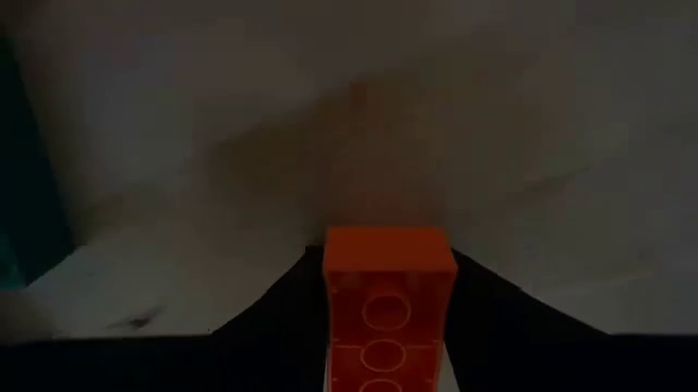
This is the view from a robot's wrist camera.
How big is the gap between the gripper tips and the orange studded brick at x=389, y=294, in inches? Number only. 1.1
